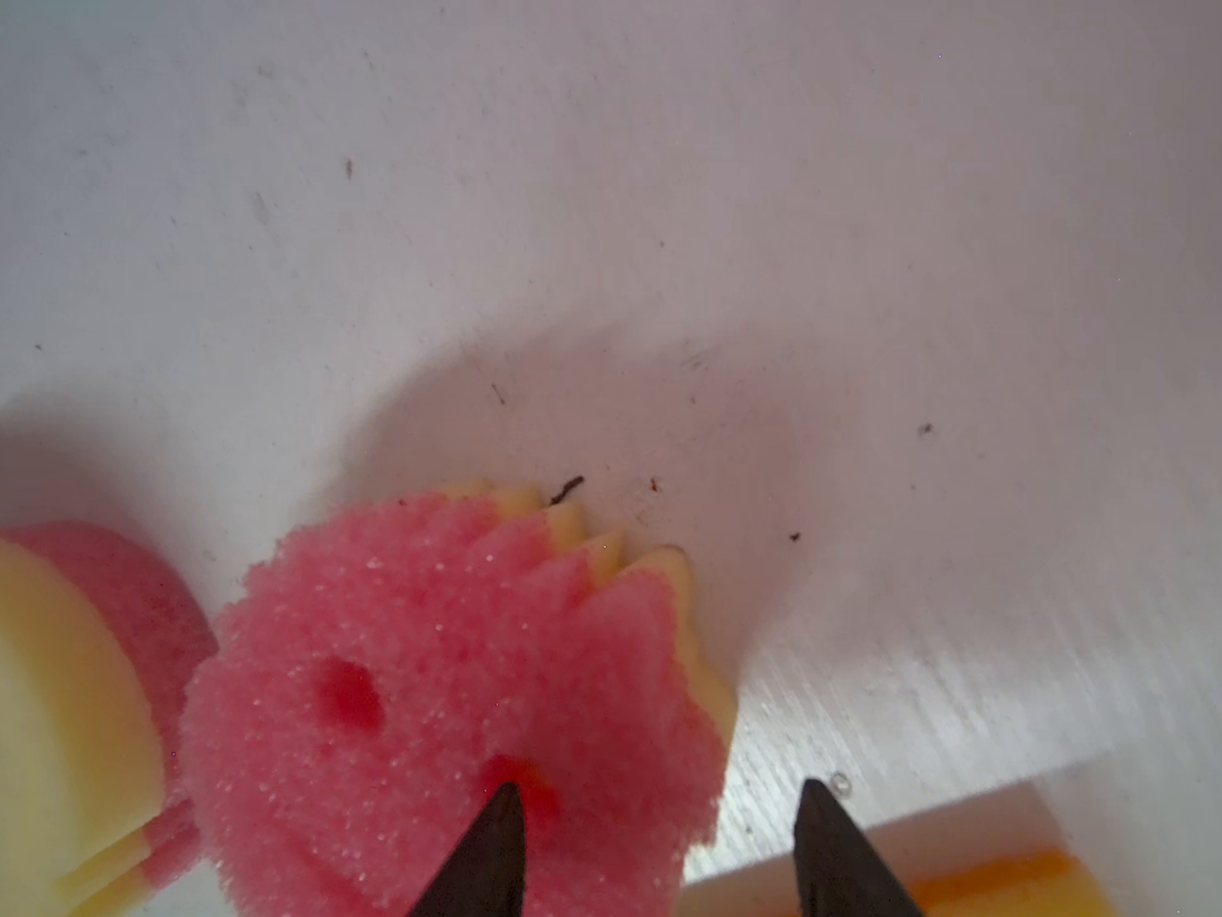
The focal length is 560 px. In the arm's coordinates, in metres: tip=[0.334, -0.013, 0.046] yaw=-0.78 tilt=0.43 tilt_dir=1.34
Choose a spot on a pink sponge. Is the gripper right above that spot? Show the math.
Pink sponge: pixel (447, 653)
Spot straight below the gripper: (644, 812)
Error right in the picture: about -0.031 m
Error up in the picture: about 0.027 m
Picture right, in the arm's axes = (cos(yaw), sin(yaw)) = (cos(-0.78), sin(-0.78)) = (0.711, -0.703)
Picture up, in the arm's axes = (-sin(yaw), cos(yaw)) = (0.703, 0.711)
Move = error right * picture right + error up * picture up = -0.031 * (0.711, -0.703) + 0.027 * (0.703, 0.711) = (-0.003, 0.041) m
New position = tip + move = (0.334, -0.013) + (-0.003, 0.041) = (0.331, 0.028) m
Length of the move = sqrt((-0.003)^2 + 0.041^2) = 0.041 m
Lined up (within 0.02 m)? 0.041 >= 0.02, so no
